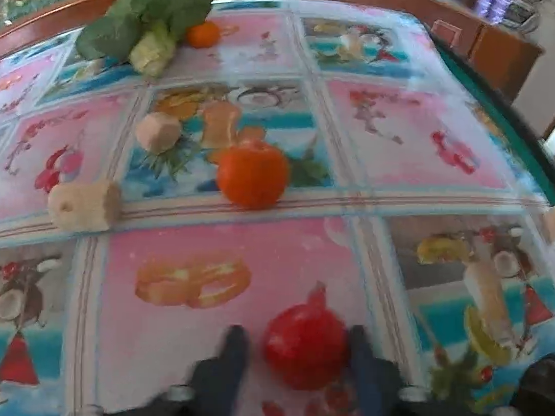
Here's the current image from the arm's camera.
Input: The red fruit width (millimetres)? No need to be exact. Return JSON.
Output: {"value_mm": 32}
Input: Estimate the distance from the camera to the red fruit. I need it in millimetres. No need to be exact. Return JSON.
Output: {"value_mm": 104}
